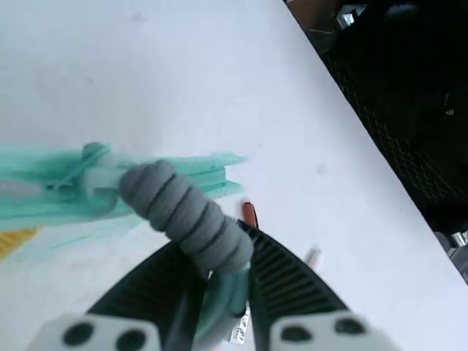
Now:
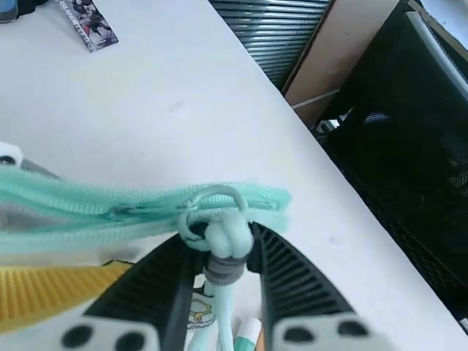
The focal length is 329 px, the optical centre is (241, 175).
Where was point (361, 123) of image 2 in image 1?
[382, 18]
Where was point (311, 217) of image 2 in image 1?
[299, 145]
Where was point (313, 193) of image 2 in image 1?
[305, 116]
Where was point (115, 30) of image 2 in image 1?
out of view
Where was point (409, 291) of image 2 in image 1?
[398, 220]
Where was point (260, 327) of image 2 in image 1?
hidden
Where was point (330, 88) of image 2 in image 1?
out of view
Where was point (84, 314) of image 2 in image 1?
on the gripper
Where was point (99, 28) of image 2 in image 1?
out of view
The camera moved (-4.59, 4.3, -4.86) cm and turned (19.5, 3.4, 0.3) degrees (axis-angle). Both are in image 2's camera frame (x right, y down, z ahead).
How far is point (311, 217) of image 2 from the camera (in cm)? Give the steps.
Same point in image 1: (299, 145)
Lens distortion: small
Corrected for the turn = (299, 145) rotated by (-19.5, -3.4, -0.3) degrees = (280, 258)
Shift in y = 258 - 217 = 41 px
Pixels from centre = 258 - 175 = 83 px
Depth = (focal length × move down - pixels from centre × move ahead) / shift = (329 × 4.3 - 83 × (-4.86)) / 41 = (1414.7 - (-403.38)) / 41 = 1818.08 / 41 = 44.3 cm
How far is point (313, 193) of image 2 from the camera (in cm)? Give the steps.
Same point in image 1: (305, 116)
Lens distortion: small
Corrected for the turn = (305, 116) rotated by (-19.5, -3.4, -0.3) degrees = (285, 229)
Shift in y = 229 - 193 = 36 px
Pixels from centre = 229 - 175 = 54 px
Depth = (focal length × move down - pixels from centre × move ahead) / shift = (329 × 4.3 - 54 × (-4.86)) / 36 = (1414.7 - (-262.44)) / 36 = 1677.14 / 36 = 46.6 cm
